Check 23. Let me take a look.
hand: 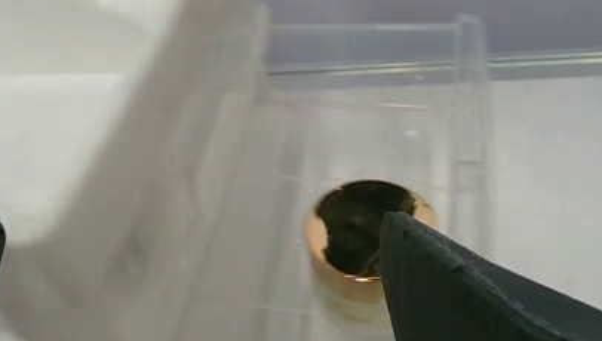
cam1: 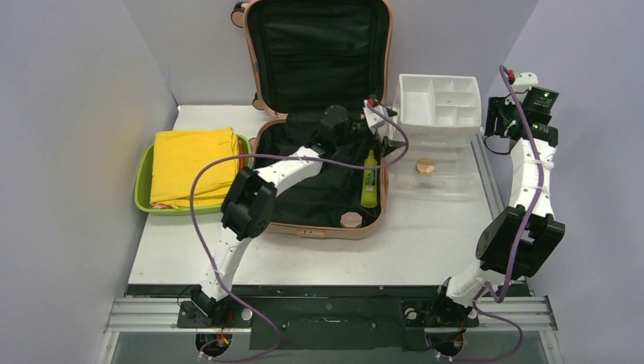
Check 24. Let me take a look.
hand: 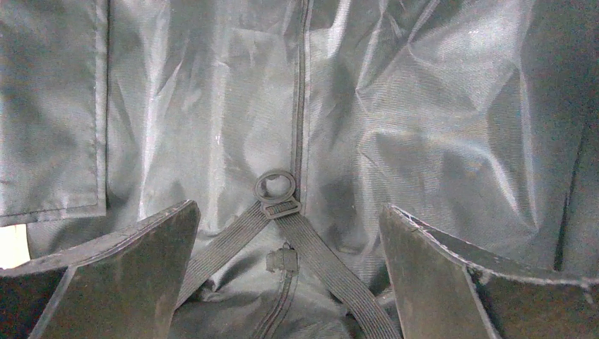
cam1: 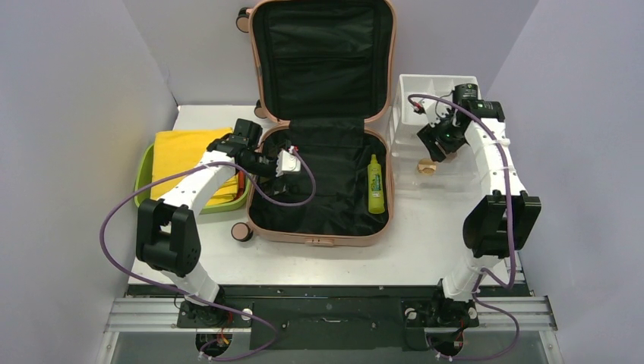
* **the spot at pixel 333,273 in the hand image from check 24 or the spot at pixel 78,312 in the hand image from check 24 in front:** the spot at pixel 78,312 in the hand image from check 24
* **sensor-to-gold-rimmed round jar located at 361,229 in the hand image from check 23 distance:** 0.281 meters
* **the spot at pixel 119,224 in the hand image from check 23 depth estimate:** 0.210 meters
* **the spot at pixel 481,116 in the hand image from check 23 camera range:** 0.479 meters
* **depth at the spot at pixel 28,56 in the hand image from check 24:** 0.241 meters
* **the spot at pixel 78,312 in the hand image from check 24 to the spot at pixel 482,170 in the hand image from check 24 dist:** 0.234 meters
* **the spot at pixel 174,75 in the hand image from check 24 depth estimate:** 0.293 meters
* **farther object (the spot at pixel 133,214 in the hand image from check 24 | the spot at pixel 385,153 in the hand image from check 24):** the spot at pixel 133,214 in the hand image from check 24
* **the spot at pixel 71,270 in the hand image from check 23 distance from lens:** 0.187 meters
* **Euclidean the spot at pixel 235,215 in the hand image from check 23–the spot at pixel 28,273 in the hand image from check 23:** 0.266 meters
